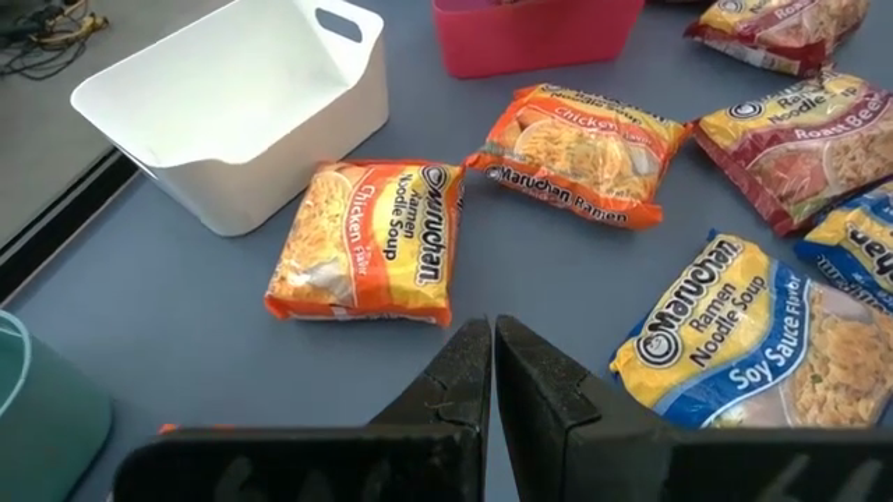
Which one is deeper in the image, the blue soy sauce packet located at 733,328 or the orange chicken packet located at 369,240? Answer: the orange chicken packet
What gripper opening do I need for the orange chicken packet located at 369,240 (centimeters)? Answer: 11 cm
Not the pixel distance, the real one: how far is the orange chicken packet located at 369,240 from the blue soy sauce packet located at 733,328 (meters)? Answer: 0.21 m
